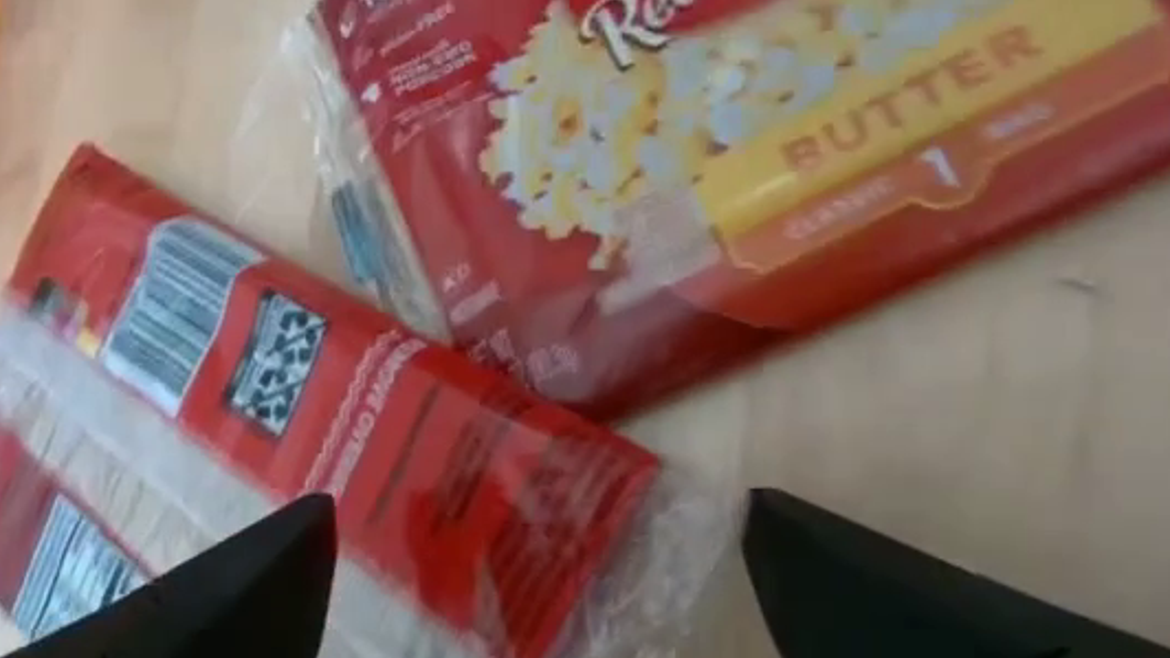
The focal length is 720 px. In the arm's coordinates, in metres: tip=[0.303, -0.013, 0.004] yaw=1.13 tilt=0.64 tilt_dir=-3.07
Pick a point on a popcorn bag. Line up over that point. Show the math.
Popcorn bag: at (196, 390)
Spot straight below the gripper: (553, 523)
Offset right in the image ≈ -0.068 m
Offset up in the image ≈ 0.025 m
Image right, in the arm's axes = (cos(yaw), sin(yaw)) = (cos(1.13), sin(1.13)) = (0.427, 0.904)
Image up, in the arm's axes = (-sin(yaw), cos(yaw)) = (-0.904, 0.427)
Move = offset right × image right + offset up × image up = -0.068 × (0.427, 0.904) + 0.025 × (-0.904, 0.427) = (-0.052, -0.051) m
Goal = tip + move = (0.303, -0.013) + (-0.052, -0.051) = (0.251, -0.064) m
Length of the move = √((-0.052)² + (-0.051)²) = 0.073 m
Lined up before the move (within 0.02 m)? 0.073 ≥ 0.02, so no
